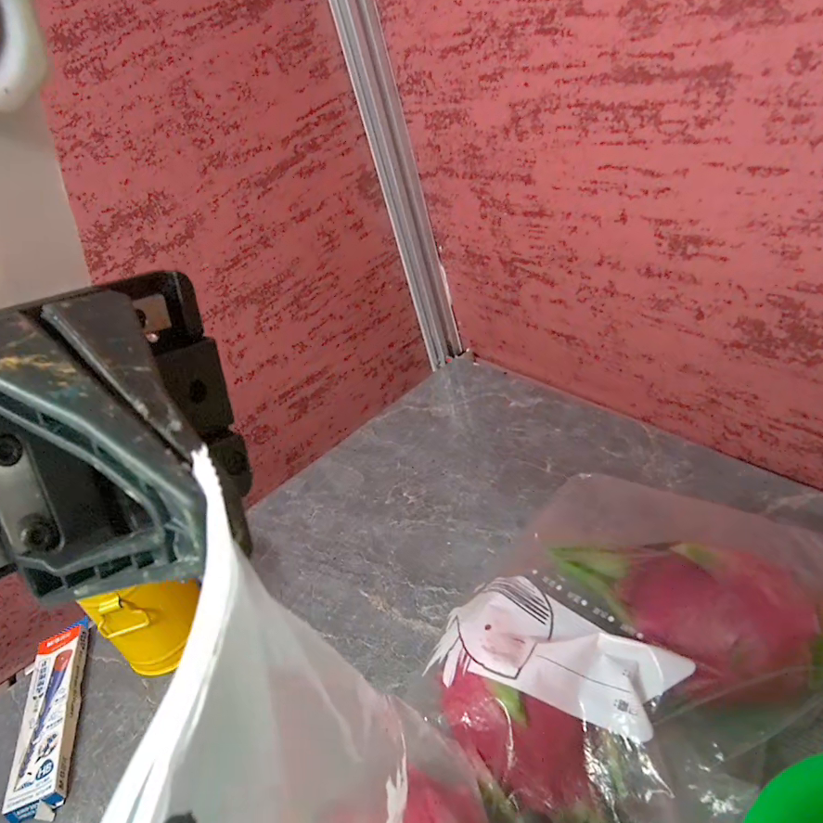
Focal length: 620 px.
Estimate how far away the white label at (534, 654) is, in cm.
36.5
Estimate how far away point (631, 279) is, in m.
0.549
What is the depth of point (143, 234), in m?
0.629
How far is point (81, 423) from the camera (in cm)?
12.0
